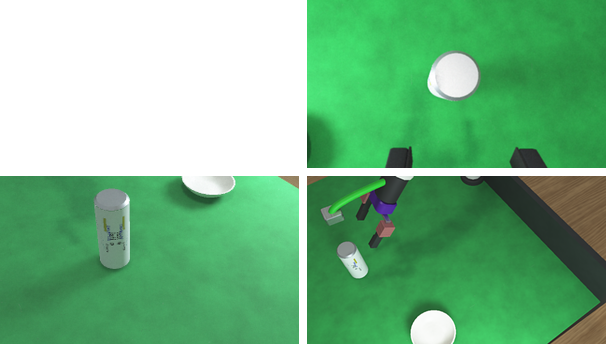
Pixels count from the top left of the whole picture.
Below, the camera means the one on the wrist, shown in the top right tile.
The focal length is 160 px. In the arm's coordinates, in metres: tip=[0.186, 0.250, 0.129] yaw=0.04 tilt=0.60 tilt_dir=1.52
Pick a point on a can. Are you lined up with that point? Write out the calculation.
Can: pixel (454, 76)
Going straight down, the gripper lands at: (440, 118)
Gap right in the picture ≈ 0.001 m
Gap up in the picture ≈ 0.064 m
Picture right, in the arm's axes = (cos(yaw), sin(yaw)) = (cos(0.04), sin(0.04)) = (0.999, 0.040)
Picture up, in the arm's axes = (-sin(yaw), cos(yaw)) = (-0.040, 0.999)
Move = gap right * picture right + gap up * picture up = 0.001 * (0.999, 0.040) + 0.064 * (-0.040, 0.999) = (-0.002, 0.064) m
New position = tip + move = (0.186, 0.250) + (-0.002, 0.064) = (0.184, 0.314) m
Distance to move = sqrt((-0.002)^2 + 0.064^2) = 0.064 m
Lined up (within 0.02 m)? 0.064 >= 0.02, so no
